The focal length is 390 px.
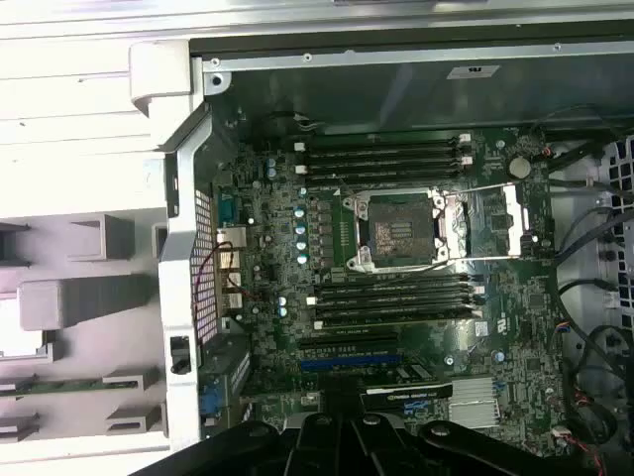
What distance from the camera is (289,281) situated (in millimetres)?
357

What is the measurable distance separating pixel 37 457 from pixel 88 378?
8.9 centimetres

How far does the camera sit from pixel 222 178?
345 mm

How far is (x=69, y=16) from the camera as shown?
38.1cm

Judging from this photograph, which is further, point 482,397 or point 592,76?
point 482,397

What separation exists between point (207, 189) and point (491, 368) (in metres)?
0.297

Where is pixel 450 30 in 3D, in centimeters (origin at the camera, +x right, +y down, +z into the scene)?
(7.4, -11.7, 21.3)

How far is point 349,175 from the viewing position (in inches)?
14.20

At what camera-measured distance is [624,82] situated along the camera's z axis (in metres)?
0.273

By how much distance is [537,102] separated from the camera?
0.313m

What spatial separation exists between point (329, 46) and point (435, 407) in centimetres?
31.0

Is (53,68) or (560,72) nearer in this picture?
(560,72)

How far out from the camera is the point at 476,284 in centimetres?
34.4

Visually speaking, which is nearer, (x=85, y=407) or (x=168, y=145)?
(x=168, y=145)

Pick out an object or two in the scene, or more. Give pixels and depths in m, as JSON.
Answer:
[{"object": "socket", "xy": [400, 229], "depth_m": 0.358}]

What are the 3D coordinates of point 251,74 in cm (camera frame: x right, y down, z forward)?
(-3.6, -9.5, 21.9)

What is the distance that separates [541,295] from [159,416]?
0.371 meters

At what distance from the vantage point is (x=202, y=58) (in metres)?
0.211
